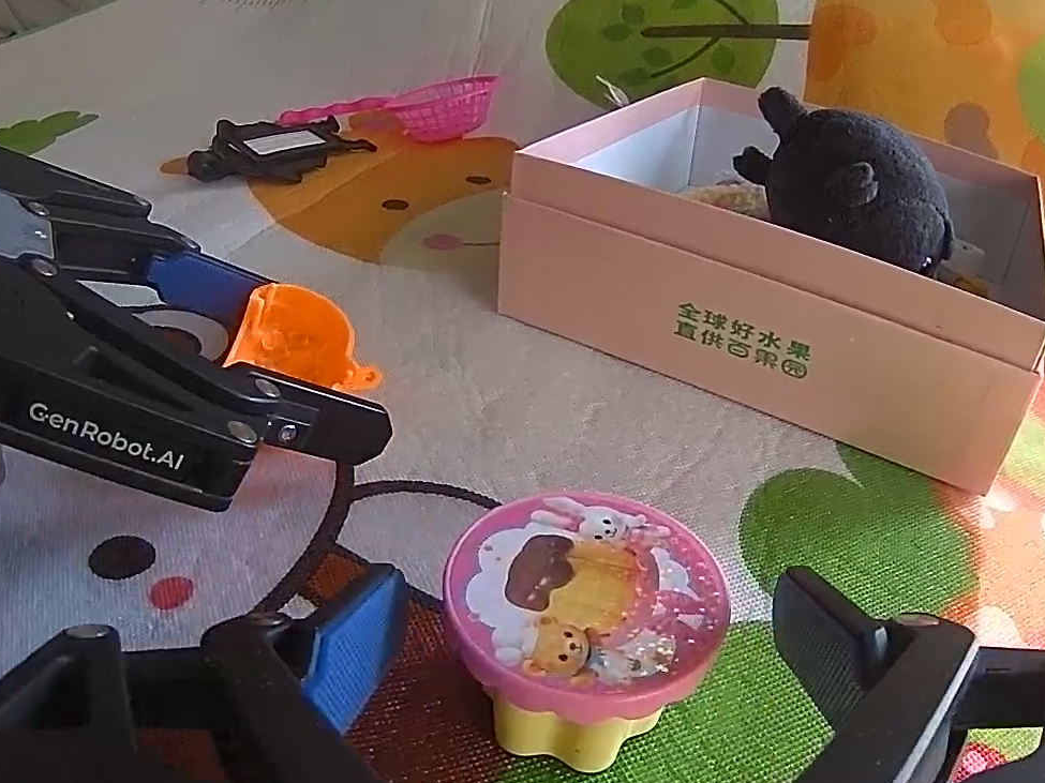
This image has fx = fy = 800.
Query: Looking at the pink cartoon lid, how wide is it, in cm?
Result: 5.4
Query: What's the range from the camera to the pink cartoon lid, in cm?
Result: 14.5
Query: How far away does the pink cardboard box sit from the point where this was shot, in cm?
Result: 24.8
Query: Distance from the pink cardboard box @ (870, 355) to the black plush toy @ (846, 180), in cm?
Result: 6.7
